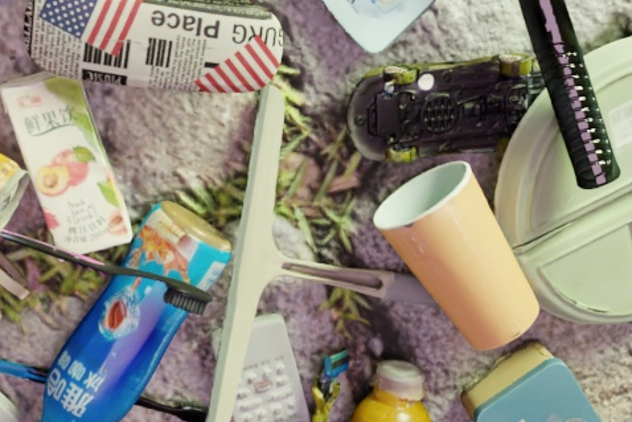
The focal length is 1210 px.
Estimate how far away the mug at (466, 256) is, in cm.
86.9
